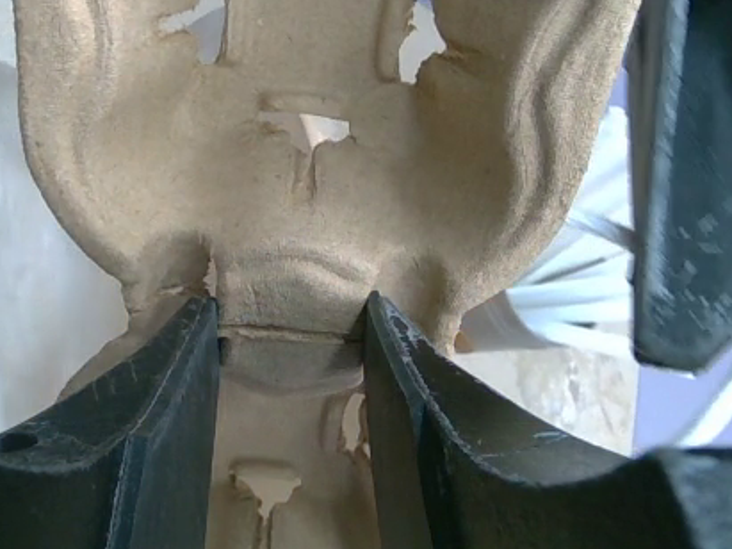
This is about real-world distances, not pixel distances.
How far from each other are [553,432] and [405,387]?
2.1cm

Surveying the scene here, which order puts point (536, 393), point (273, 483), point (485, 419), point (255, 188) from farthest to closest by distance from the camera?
point (536, 393) → point (273, 483) → point (255, 188) → point (485, 419)

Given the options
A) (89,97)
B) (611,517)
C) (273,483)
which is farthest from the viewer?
(273,483)

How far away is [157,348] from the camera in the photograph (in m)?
0.109

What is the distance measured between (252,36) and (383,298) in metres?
0.061

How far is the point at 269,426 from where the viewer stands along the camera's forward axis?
161 mm

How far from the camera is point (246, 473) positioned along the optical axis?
0.539ft

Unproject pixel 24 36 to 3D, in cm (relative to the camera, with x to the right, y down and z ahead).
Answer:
(-5.7, -4.0, 11.0)

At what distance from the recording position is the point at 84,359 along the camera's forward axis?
0.420m

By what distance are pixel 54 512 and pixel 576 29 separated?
4.26 inches

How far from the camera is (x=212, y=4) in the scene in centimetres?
13.9

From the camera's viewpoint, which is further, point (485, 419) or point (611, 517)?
point (485, 419)

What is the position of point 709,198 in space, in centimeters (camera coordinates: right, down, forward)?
(6.5, -1.5, 13.8)

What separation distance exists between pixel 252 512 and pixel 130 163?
0.285 feet

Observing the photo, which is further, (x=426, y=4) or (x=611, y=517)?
(x=426, y=4)

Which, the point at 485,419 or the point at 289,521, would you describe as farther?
the point at 289,521

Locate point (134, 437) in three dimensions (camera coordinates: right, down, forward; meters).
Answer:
(-0.025, 0.018, 0.075)

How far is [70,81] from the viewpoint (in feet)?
0.378

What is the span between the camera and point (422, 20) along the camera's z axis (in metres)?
0.148

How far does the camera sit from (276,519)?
16.8 cm

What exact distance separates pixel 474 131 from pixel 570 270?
347 mm

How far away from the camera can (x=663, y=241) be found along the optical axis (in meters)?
0.139

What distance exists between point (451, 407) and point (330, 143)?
80 millimetres
